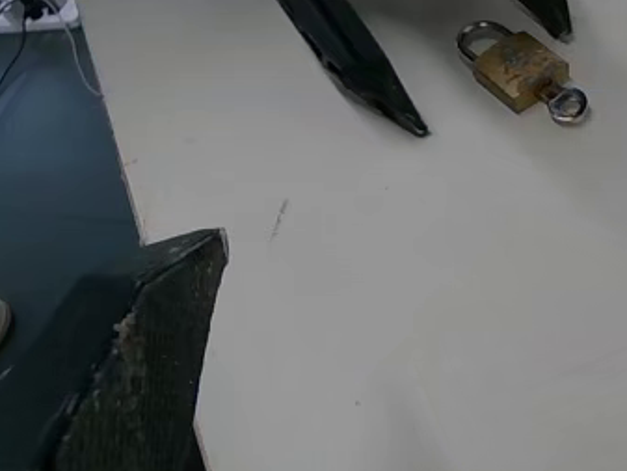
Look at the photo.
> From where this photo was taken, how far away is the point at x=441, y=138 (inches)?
9.4 inches from the camera.
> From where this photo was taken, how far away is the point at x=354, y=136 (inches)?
9.8 inches from the camera.
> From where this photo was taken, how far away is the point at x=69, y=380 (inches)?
2.6 inches from the camera.
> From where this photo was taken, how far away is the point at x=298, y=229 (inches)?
9.2 inches from the camera.
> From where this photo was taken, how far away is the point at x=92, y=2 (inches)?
13.1 inches from the camera.
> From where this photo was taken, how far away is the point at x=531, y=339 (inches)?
7.6 inches from the camera.
